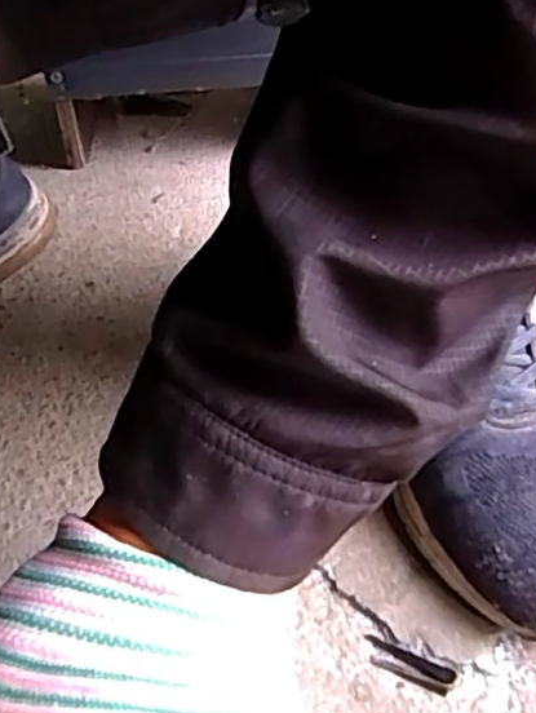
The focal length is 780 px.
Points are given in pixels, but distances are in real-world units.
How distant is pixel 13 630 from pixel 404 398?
12.7cm

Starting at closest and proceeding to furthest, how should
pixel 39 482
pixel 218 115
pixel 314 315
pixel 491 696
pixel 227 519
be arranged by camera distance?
pixel 314 315, pixel 227 519, pixel 491 696, pixel 39 482, pixel 218 115

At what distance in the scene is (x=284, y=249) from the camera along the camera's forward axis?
20.2cm

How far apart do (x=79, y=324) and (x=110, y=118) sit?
251 millimetres

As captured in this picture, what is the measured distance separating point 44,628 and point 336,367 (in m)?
0.110

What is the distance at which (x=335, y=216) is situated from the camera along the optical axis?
0.210 metres

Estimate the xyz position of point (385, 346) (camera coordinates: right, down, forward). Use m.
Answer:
(0.033, -0.004, 0.222)

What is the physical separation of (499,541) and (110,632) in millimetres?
202

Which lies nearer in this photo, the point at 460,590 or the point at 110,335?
the point at 460,590

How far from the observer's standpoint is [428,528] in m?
0.388

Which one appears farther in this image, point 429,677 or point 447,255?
point 429,677

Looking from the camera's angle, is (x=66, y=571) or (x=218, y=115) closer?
(x=66, y=571)

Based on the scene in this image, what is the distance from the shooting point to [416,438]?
0.218 metres

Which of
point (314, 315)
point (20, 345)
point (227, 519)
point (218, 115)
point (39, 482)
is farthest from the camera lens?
point (218, 115)

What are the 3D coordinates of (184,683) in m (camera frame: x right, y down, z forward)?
(-0.023, 0.087, 0.221)

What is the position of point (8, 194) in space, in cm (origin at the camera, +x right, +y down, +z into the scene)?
(-17.8, -11.2, 52.4)

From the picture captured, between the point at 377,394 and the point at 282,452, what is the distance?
0.033m

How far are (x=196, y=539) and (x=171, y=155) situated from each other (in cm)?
46.9

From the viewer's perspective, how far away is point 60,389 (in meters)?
0.484

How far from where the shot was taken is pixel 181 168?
629mm

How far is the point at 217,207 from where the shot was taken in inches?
23.47

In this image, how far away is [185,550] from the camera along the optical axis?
0.231 m

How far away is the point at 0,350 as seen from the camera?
50.7cm
